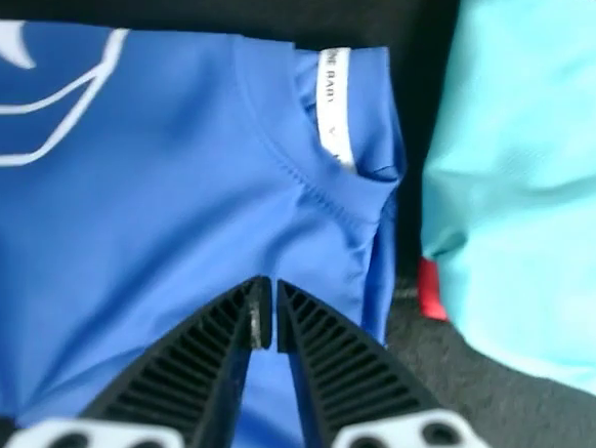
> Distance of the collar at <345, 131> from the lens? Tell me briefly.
Around 19.9 cm.
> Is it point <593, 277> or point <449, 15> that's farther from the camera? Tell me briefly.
Point <449, 15>.
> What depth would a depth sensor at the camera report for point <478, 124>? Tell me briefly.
About 17.4 cm.
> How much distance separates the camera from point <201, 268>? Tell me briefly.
Close to 19.9 cm.
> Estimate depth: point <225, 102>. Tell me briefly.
About 20.0 cm.
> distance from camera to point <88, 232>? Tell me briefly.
About 19.7 cm from the camera.
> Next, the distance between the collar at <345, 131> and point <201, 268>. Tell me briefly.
Around 8.5 cm.
